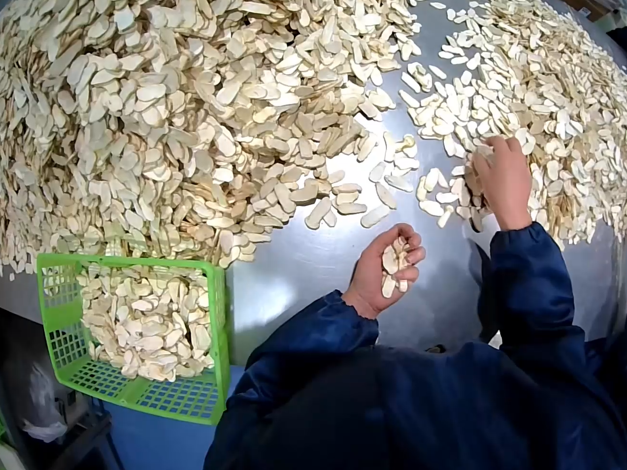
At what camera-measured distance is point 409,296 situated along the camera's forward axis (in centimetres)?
41.2

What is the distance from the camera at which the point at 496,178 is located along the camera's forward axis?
1.097ft

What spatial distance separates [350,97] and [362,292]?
0.948ft

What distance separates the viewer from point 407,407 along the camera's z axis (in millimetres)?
207

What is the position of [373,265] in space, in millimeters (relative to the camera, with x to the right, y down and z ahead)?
(76, 39, 370)

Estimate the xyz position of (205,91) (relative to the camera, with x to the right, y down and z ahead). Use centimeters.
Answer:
(-13.5, -17.2, 30.9)

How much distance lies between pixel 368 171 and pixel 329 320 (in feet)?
0.73

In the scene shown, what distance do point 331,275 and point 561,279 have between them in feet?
1.07

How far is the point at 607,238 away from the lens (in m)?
0.43

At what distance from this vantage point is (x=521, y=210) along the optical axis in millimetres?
318

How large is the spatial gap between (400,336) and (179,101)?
0.43 m

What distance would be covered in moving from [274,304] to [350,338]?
0.12 metres

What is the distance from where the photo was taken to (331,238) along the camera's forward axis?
1.377 ft

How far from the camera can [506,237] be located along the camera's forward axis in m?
0.32

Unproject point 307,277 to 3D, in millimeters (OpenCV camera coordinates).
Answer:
(-9, 60, 416)

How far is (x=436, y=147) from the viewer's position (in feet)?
1.41

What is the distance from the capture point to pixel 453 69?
442mm

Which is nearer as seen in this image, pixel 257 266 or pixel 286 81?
pixel 286 81

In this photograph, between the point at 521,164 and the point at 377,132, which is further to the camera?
the point at 377,132

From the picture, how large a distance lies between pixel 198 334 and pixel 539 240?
19.30 inches

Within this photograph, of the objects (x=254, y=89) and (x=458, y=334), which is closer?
(x=254, y=89)
